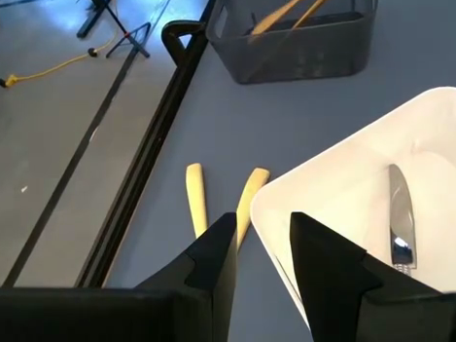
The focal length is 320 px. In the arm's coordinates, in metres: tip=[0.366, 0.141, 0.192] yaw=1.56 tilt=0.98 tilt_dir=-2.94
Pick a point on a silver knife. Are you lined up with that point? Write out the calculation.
Silver knife: at (402, 214)
Spot straight below the gripper: (319, 318)
Gap right in the image ≈ 0.084 m
Gap up in the image ≈ 0.077 m
Image right, in the arm's axes = (cos(yaw), sin(yaw)) = (cos(1.56), sin(1.56)) = (0.011, 1.000)
Image up, in the arm's axes = (-sin(yaw), cos(yaw)) = (-1.000, 0.011)
Move = gap right × image right + gap up × image up = 0.084 × (0.011, 1.000) + 0.077 × (-1.000, 0.011) = (-0.076, 0.085) m
Target = tip + move = (0.366, 0.141) + (-0.076, 0.085) = (0.290, 0.226) m
Distance to move = √((-0.076)² + 0.085²) = 0.114 m
Lined up (within 0.02 m)? 0.114 ≥ 0.02, so no
